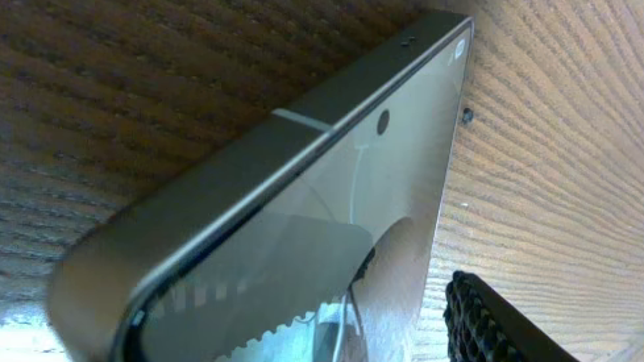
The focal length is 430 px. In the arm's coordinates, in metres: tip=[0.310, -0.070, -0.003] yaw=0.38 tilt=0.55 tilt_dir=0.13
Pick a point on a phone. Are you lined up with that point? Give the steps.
Phone: at (249, 278)
Where the gripper would land: (346, 296)
Gap right in the picture ≈ -0.021 m
Gap up in the picture ≈ 0.025 m
Picture right, in the arm's axes = (cos(yaw), sin(yaw)) = (cos(0.38), sin(0.38)) = (0.929, 0.371)
Picture up, in the arm's axes = (-sin(yaw), cos(yaw)) = (-0.371, 0.929)
Move = gap right · picture right + gap up · picture up = -0.021 · (0.929, 0.371) + 0.025 · (-0.371, 0.929) = (-0.029, 0.015) m
Target = tip + move = (0.310, -0.070) + (-0.029, 0.015) = (0.281, -0.055) m
Distance to move = √((-0.029)² + 0.015²) = 0.033 m
Lined up (within 0.02 m)? 0.033 ≥ 0.02, so no
